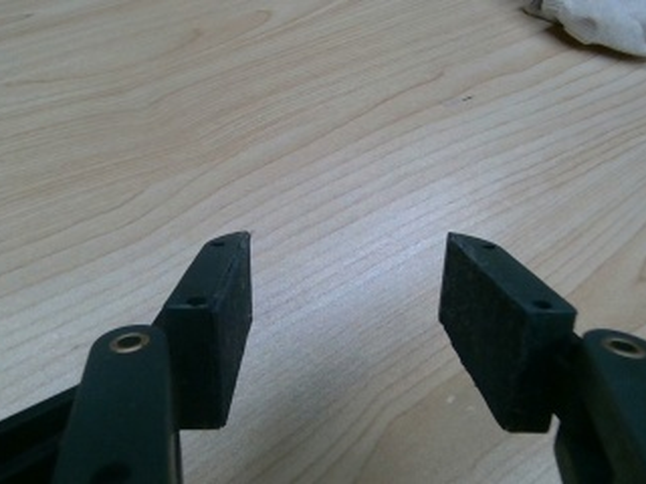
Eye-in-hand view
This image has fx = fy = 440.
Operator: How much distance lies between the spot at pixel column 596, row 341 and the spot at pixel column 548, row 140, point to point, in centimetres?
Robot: 16 centimetres
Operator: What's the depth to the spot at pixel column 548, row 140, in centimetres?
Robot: 20 centimetres
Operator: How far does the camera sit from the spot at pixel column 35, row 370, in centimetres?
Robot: 13 centimetres
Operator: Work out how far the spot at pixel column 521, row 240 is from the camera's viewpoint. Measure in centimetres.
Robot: 17 centimetres
